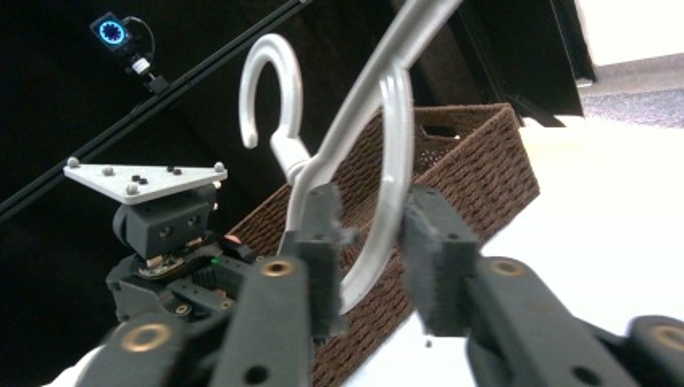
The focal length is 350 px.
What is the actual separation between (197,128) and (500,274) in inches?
44.80

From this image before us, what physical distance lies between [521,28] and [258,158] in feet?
3.19

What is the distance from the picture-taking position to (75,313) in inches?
42.21

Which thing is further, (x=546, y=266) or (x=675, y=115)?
(x=675, y=115)

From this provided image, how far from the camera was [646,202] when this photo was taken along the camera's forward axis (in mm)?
315

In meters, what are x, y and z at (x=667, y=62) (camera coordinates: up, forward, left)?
(0.512, 1.364, -1.271)

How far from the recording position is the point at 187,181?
0.659ft

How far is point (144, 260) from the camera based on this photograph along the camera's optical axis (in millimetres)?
209

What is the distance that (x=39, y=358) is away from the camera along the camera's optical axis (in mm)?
1072

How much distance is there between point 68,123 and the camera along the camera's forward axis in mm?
948

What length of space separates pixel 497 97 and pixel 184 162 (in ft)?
3.89

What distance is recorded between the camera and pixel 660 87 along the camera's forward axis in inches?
53.34

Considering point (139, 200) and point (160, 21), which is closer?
point (139, 200)

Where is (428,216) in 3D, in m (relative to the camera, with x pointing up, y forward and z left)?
(-0.006, 0.087, -0.021)

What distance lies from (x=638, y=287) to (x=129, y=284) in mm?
352

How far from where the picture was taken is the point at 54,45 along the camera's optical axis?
2.921 ft

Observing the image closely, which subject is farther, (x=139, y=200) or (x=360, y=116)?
(x=139, y=200)
